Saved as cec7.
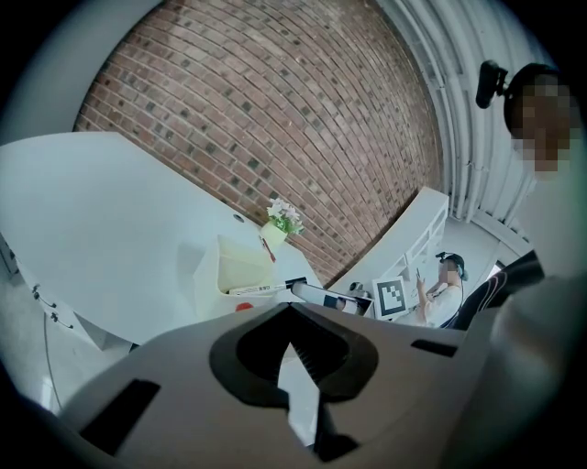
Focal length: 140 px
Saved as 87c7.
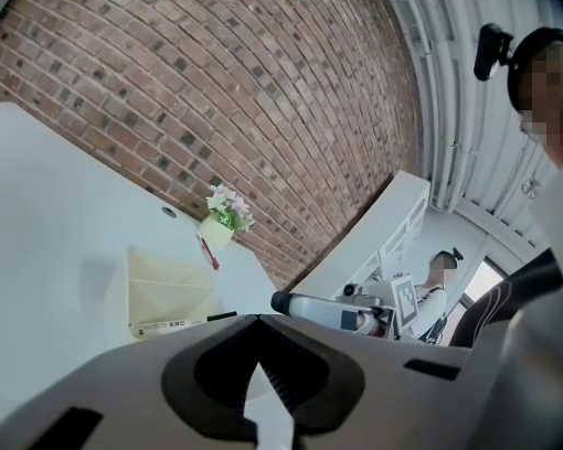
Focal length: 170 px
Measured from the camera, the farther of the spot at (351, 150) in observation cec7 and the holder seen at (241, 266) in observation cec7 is the spot at (351, 150) in observation cec7.
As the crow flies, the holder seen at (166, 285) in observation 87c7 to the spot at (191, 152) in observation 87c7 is 0.519 m.
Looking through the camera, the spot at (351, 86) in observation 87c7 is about 0.689 m away.
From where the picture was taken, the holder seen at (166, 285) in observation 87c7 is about 0.147 m away.
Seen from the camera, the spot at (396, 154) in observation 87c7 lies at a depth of 1.184 m.
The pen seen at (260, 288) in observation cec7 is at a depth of 0.220 m.
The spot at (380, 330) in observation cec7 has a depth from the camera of 0.057 m.
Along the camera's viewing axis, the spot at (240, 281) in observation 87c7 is 0.491 m out.
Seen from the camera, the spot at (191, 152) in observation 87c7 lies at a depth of 0.508 m.
